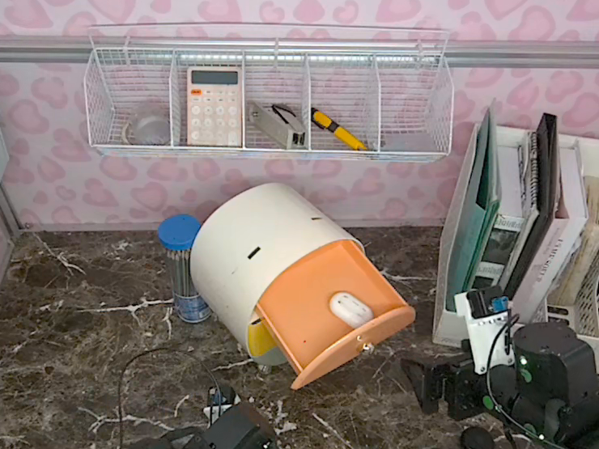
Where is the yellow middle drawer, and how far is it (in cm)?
(260, 339), 87.4 cm
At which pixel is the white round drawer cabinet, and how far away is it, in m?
(245, 237), 0.931 m
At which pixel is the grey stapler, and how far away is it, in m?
(286, 135), 0.912 m
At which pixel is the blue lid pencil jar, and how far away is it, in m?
(177, 232), 0.942 m
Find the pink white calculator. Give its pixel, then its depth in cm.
(214, 114), 97.3 cm
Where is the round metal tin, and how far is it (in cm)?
(152, 129), 97.1 cm
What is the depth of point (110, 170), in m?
1.170
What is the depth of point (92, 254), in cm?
119.7
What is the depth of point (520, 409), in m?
0.615
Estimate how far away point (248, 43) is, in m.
0.974
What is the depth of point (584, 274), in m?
1.027
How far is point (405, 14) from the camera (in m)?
0.948
